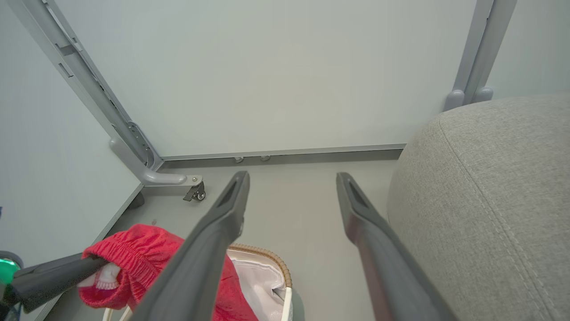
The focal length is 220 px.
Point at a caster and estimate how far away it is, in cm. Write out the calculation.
Pixel: (193, 191)
Edges: (185, 200), (204, 189)
Apparent size = √((204 - 185)² + (200 - 189)²) = 22 px
Actual size ≈ 6.5 cm
Depth = focal length × actual size / apparent size = 220 × 6.5 / 22 = 65.0 cm
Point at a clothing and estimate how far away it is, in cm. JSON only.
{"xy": [133, 258], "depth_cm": 19.7}
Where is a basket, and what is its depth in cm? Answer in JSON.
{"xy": [267, 256], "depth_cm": 38.4}
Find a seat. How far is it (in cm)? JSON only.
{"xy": [489, 200], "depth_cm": 19.6}
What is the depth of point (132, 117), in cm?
70.6
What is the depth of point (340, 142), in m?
0.67
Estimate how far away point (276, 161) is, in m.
0.80
